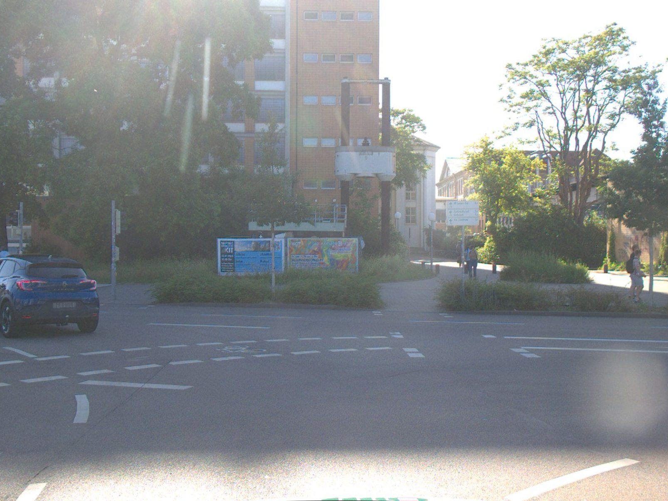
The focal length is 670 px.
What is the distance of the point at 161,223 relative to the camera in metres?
34.0

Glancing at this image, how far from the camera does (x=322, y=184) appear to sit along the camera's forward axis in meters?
60.9

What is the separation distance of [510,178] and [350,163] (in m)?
22.4

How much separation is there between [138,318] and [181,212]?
56.7ft

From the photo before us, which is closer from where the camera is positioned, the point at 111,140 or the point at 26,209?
the point at 26,209

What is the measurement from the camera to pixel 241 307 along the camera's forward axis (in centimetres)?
2213

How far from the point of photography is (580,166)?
176 feet

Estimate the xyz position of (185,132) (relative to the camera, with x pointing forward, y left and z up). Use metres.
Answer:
(35.54, 7.85, 5.94)

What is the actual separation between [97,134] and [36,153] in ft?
9.51

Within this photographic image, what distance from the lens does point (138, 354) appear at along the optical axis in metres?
11.2

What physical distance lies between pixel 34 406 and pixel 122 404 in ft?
2.96

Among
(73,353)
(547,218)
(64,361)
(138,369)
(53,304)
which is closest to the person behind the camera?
(138,369)

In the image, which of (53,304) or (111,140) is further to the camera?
(111,140)

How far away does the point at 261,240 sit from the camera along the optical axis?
3248 centimetres

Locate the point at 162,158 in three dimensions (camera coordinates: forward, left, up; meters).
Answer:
(34.40, 8.75, 4.45)

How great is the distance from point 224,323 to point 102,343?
4.46 m

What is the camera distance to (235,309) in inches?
827

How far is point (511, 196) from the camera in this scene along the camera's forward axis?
56815 millimetres

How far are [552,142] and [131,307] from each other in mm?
43218

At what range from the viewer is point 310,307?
2193cm

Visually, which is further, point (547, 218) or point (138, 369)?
point (547, 218)

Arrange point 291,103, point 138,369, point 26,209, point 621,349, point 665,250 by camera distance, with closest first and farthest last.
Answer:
point 138,369 → point 621,349 → point 26,209 → point 665,250 → point 291,103

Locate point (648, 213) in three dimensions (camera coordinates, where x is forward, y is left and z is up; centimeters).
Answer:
(1985, -929, 103)
